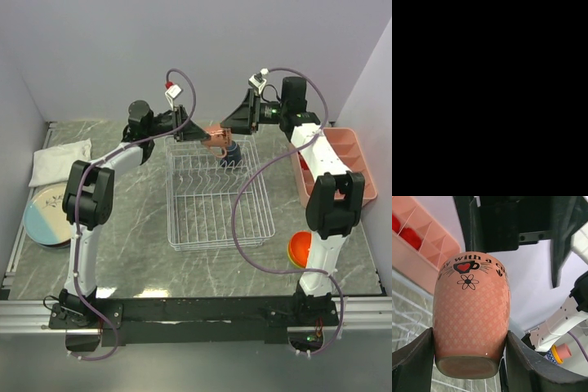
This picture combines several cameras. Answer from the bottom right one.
Operator: Not the length, the width: how wide is the pink mug at (471, 312)?
a) 8.9 centimeters b) 3.6 centimeters c) 5.6 centimeters
Robot: c
Operator: Give me the longest visible dimension of the pink mug at (471, 312).
a) 9.9 centimeters b) 1.7 centimeters c) 3.1 centimeters d) 5.6 centimeters
Robot: a
Operator: Tell me the distance between the camera and the pink mug at (471, 312).
a) 12.4 centimeters b) 5.9 centimeters
Robot: a
